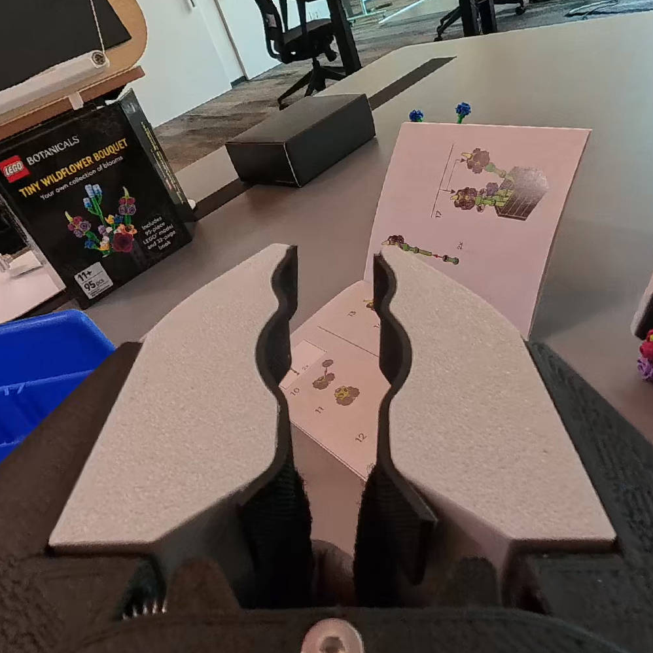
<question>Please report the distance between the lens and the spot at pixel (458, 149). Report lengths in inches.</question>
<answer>The depth is 11.0 inches.</answer>
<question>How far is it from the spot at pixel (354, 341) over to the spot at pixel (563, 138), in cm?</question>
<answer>About 14.6 centimeters, straight-line.</answer>
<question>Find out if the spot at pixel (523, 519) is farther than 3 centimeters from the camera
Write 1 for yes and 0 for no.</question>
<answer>1</answer>
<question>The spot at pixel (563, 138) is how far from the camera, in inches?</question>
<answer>Its depth is about 9.3 inches.</answer>
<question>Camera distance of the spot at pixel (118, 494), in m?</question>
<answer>The spot at pixel (118, 494) sits about 0.071 meters away.</answer>
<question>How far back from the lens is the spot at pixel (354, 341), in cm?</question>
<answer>29.4 centimeters from the camera.</answer>
